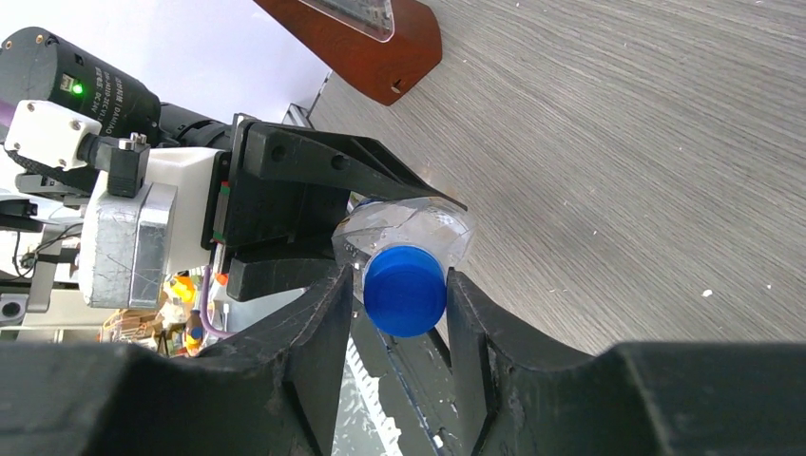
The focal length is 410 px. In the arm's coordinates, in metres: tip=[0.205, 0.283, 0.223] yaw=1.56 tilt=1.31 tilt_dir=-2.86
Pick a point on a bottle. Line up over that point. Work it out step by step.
Bottle: pixel (412, 249)
Where the gripper would land: (622, 313)
Gap right in the picture ~ 0.005 m (measured in the arm's xy plane; from this camera angle, the point appears left of the landing spot)
Gap up in the picture ~ 0.009 m
Picture right, in the arm's axes = (cos(yaw), sin(yaw)) = (cos(1.56), sin(1.56)) = (0.011, 1.000)
Picture up, in the arm's axes = (-sin(yaw), cos(yaw)) = (-1.000, 0.011)
Move = gap right * picture right + gap up * picture up = 0.005 * (0.011, 1.000) + 0.009 * (-1.000, 0.011) = (-0.009, 0.005) m
New position = tip + move = (0.205, 0.283) + (-0.009, 0.005) = (0.196, 0.288) m
Distance to move = sqrt((-0.009)**2 + 0.005**2) = 0.010 m
Lined up already (within 0.02 m)? 0.010 < 0.02, so yes
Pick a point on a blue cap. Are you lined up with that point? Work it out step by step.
Blue cap: pixel (404, 280)
Where the gripper would land: (622, 313)
Gap right in the picture ~ 0.006 m (measured in the arm's xy plane; from this camera angle, the point appears left of the landing spot)
Gap up in the picture ~ -0.003 m
Picture right, in the arm's axes = (cos(yaw), sin(yaw)) = (cos(1.56), sin(1.56)) = (0.011, 1.000)
Picture up, in the arm's axes = (-sin(yaw), cos(yaw)) = (-1.000, 0.011)
Move = gap right * picture right + gap up * picture up = 0.006 * (0.011, 1.000) + (-0.003) * (-1.000, 0.011) = (0.003, 0.006) m
New position = tip + move = (0.205, 0.283) + (0.003, 0.006) = (0.208, 0.289) m
Distance to move = sqrt(0.003**2 + 0.006**2) = 0.007 m
Lined up (within 0.02 m)? 0.007 < 0.02, so yes
